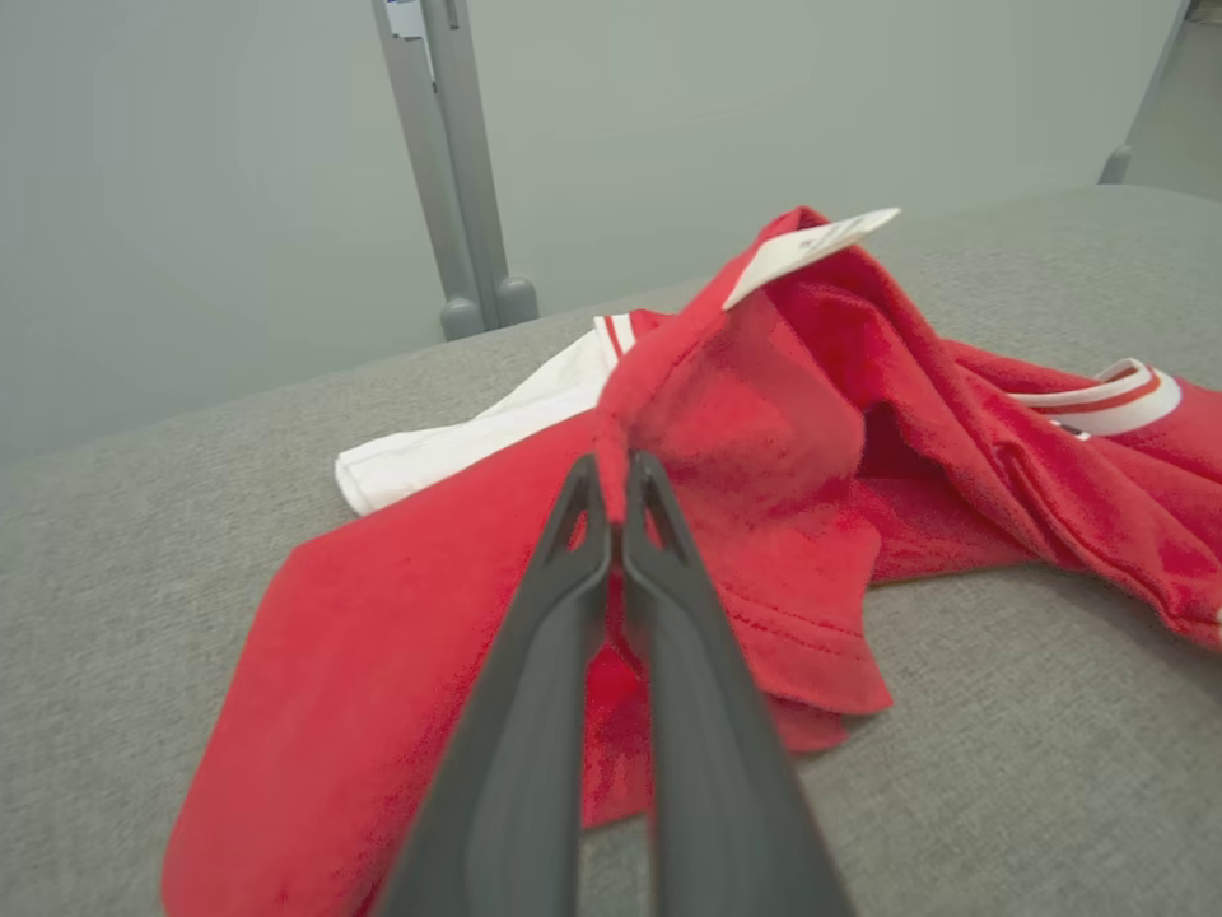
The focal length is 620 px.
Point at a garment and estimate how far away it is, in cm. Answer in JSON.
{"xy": [891, 501], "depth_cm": 19.7}
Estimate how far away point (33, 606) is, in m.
0.21
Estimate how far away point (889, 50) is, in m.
0.65
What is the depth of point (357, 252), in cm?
56.5
